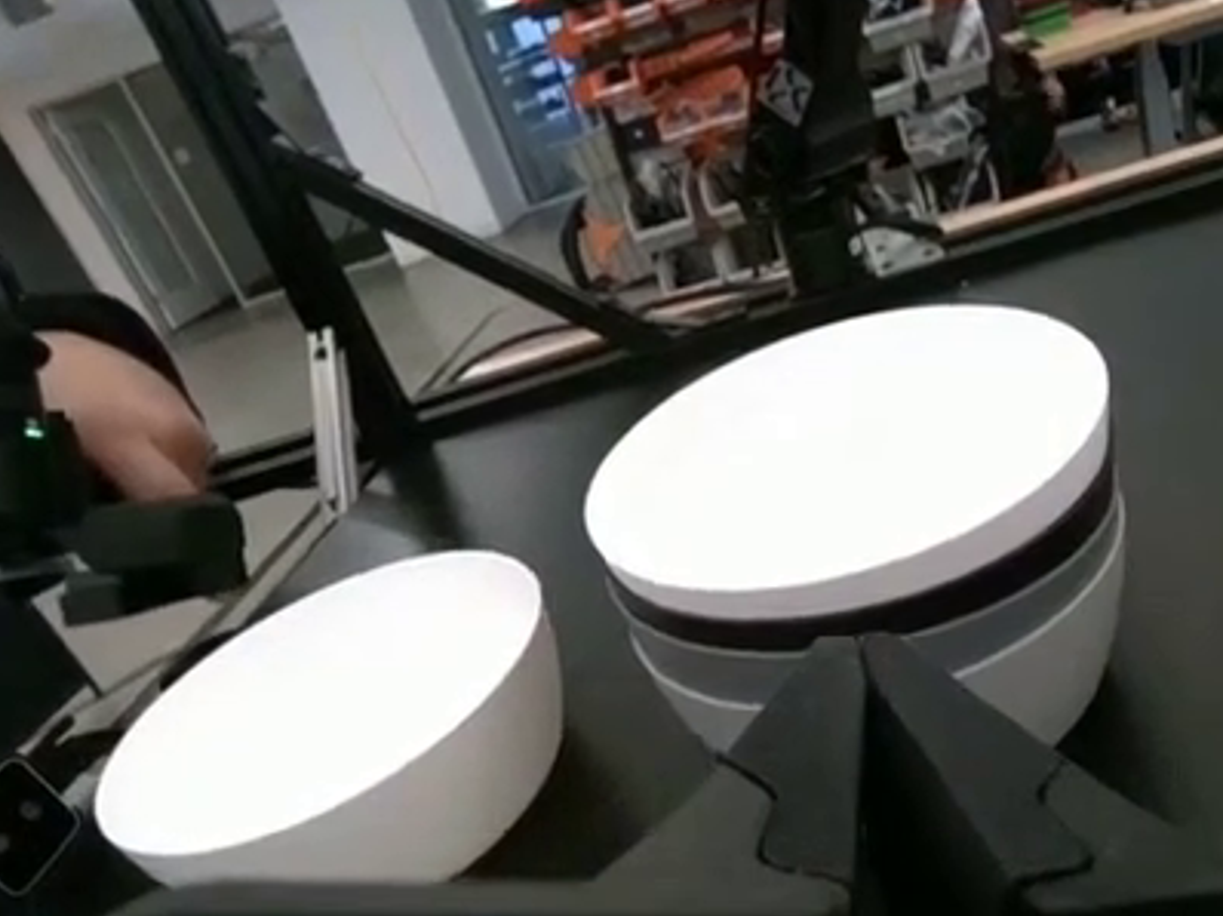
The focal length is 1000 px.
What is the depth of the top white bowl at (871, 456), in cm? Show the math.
Real size ≈ 14.2 cm
Edge pixels: (594, 539), (1108, 393)
Size in pixels = √((1108 − 594)² + (539 − 393)²) = 534 px
Distance from the camera = focal length × real size / size in pixels = 1000 × 14.2 / 534 = 26.6 cm
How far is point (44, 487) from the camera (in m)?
0.309
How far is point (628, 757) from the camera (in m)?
0.353
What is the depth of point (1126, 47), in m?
2.233
